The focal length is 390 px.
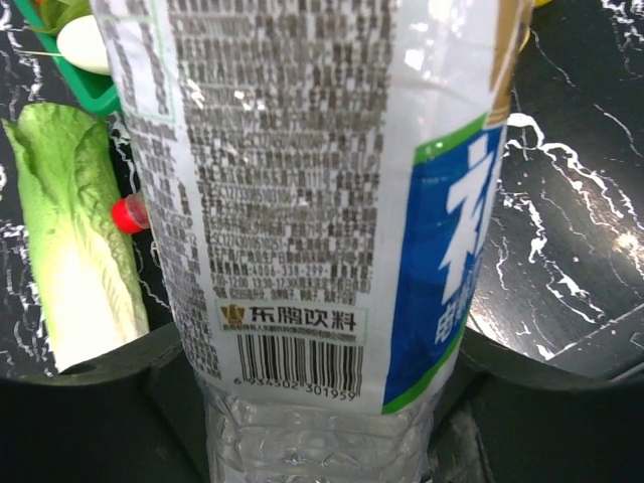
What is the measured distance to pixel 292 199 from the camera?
0.197 feet

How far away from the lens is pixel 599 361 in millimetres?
299

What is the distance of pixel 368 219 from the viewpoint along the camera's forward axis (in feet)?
0.199

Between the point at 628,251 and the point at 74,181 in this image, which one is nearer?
the point at 628,251

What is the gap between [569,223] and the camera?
31.1 centimetres

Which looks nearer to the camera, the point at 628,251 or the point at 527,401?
the point at 527,401

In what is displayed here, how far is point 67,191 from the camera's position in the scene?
32.8 centimetres

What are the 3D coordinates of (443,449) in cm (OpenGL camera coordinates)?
(2.9, -4.9, -9.4)

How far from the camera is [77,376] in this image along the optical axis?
0.069 meters

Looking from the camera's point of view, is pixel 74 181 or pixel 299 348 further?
pixel 74 181

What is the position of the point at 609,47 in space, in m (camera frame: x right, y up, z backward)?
(0.233, 0.161, -0.317)

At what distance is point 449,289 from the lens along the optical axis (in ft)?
0.225

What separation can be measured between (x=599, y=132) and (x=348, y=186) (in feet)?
1.132

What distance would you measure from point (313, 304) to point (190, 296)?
2.3 centimetres

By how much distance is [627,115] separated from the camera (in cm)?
30.9

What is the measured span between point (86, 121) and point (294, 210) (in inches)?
15.45

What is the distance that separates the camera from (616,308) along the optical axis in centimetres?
29.9

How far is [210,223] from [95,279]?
30.4 centimetres

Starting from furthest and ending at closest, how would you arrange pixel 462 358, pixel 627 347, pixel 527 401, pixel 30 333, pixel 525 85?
1. pixel 30 333
2. pixel 525 85
3. pixel 627 347
4. pixel 462 358
5. pixel 527 401

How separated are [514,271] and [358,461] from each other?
27.2cm

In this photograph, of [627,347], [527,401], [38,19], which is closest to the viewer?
[527,401]

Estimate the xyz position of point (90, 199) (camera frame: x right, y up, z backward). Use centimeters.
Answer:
(-20.1, 3.9, -33.5)
